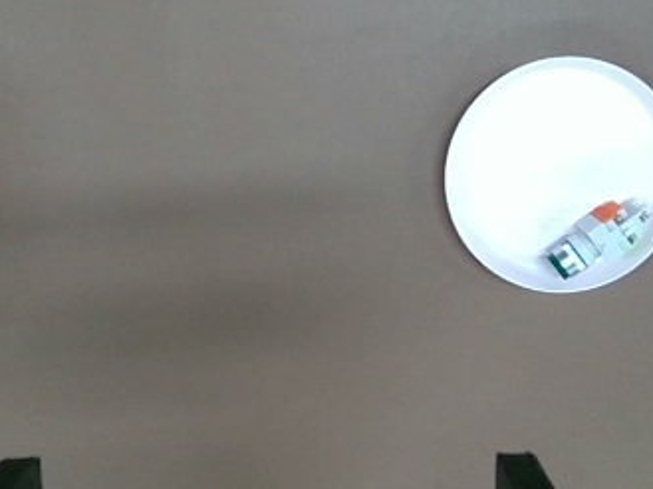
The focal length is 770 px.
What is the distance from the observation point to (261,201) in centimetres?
62.4

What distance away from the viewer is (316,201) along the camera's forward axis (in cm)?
62.2

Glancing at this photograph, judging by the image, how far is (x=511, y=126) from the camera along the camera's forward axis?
596 mm

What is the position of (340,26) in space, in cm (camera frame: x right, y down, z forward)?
(1.1, -17.0, 59.0)

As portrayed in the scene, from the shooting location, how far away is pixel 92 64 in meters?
0.60

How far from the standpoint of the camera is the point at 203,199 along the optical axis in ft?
2.05

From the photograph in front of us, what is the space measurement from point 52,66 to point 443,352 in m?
0.40

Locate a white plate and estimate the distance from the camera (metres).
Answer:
(534, 138), 0.597 metres

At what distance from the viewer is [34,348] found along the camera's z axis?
66.2 cm

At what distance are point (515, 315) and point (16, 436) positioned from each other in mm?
442

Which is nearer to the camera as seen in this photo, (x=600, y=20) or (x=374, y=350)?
(x=600, y=20)

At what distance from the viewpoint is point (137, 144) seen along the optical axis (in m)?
0.62

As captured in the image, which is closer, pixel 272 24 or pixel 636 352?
pixel 272 24

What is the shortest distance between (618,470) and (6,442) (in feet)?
1.73

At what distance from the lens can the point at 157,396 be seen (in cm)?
66.6

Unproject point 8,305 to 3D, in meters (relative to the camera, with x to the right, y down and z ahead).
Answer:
(-0.270, 0.051, 0.654)

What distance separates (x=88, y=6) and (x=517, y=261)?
39.7cm
